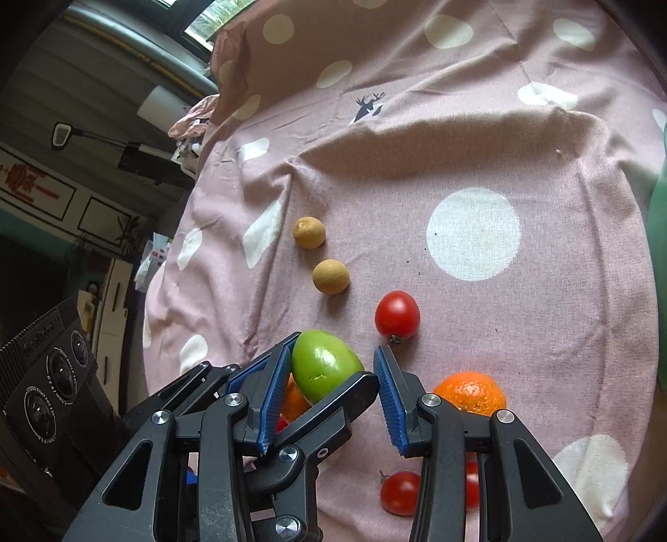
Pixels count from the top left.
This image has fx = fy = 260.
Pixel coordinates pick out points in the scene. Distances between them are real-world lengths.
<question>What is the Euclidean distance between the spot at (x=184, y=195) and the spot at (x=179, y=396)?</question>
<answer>roughly 190.1 cm</answer>
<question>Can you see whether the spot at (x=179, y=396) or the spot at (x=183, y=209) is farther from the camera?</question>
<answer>I think the spot at (x=183, y=209).</answer>
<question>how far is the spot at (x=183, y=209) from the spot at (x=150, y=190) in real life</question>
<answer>My estimate is 39.3 cm.</answer>
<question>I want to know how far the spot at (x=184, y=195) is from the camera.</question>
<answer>The depth is 156.7 cm.</answer>
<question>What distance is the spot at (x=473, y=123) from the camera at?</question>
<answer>I'd estimate 13.8 cm.</answer>
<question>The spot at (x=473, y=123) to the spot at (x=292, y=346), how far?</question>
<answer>Estimated: 19.4 cm.</answer>
